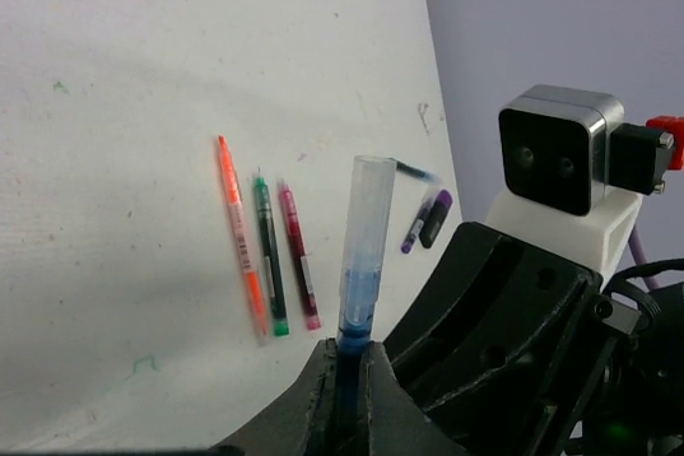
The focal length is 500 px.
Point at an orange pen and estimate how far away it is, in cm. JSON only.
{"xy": [224, 159], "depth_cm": 33.3}
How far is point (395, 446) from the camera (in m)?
0.076
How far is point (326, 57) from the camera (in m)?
0.474
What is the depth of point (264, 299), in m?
0.352
